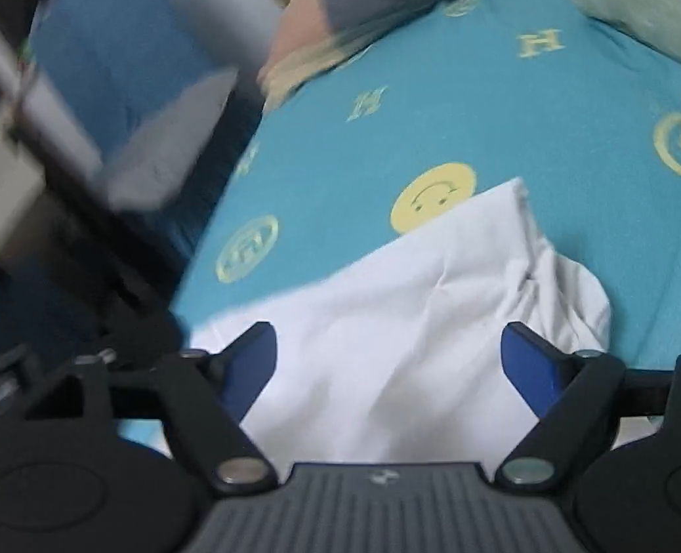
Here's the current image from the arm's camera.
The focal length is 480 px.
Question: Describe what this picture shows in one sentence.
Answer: A black gripper with blue pads is at a piece of white cloth on a teal sheet printed with yellow letters and a smiley face, with a blurry, dark area to the left.

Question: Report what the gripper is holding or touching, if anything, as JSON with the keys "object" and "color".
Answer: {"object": "cloth", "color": "white"}

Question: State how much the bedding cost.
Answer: I can't tell from the photo how much the bedding cost.

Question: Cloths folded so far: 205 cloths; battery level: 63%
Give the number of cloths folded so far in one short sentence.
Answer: So far, 205 cloths have been folded.

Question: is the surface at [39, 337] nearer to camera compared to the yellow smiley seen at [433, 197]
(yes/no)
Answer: no

